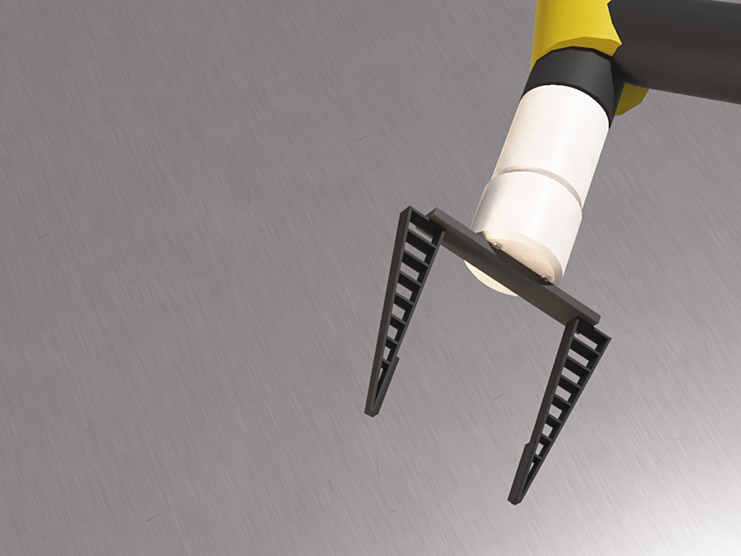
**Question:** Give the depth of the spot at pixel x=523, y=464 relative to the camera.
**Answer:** 0.93 meters

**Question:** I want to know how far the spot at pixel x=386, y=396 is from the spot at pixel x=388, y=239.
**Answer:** 0.21 meters

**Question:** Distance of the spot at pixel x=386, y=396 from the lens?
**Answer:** 1.84 meters

